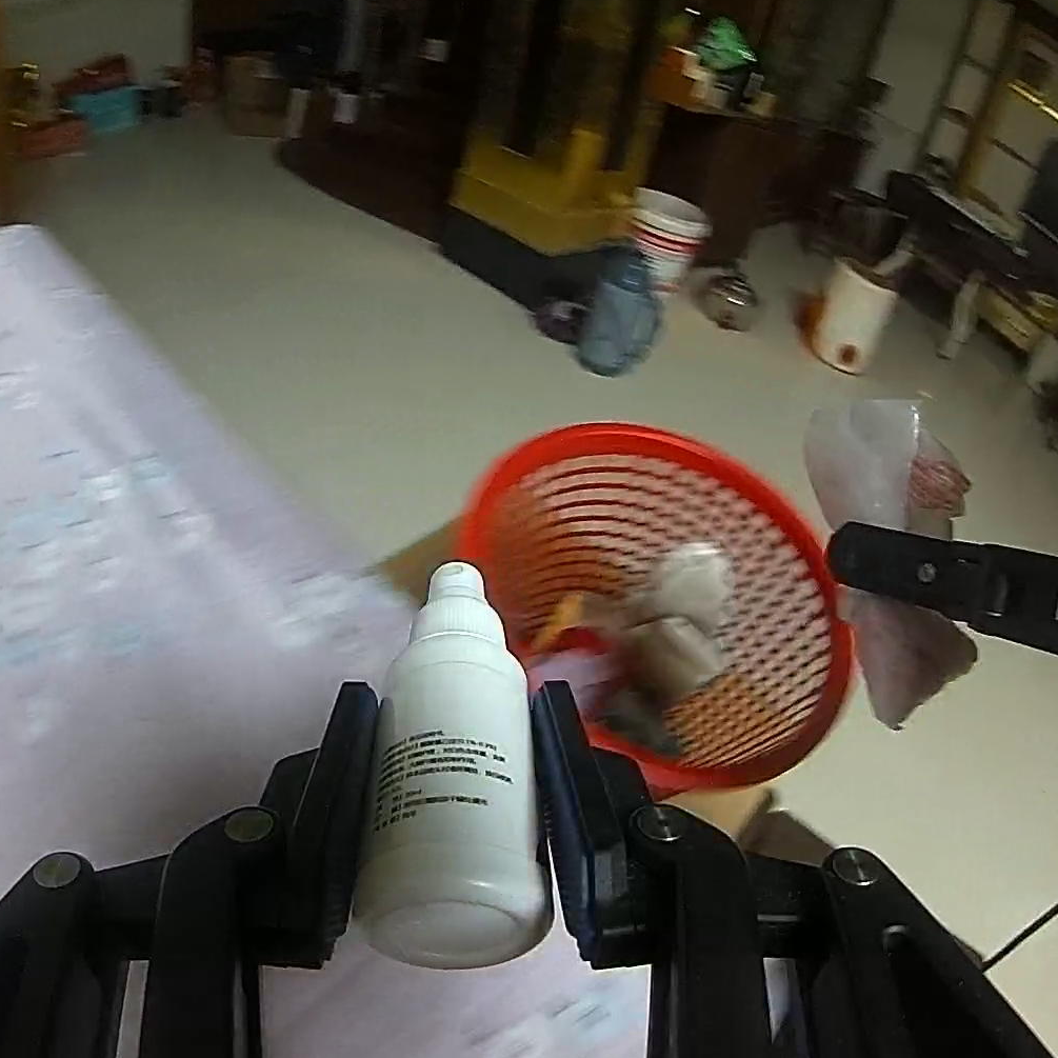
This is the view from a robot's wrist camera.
object width the white spray bottle:
1.0 inches
the white spray bottle depth value:
3.0 inches
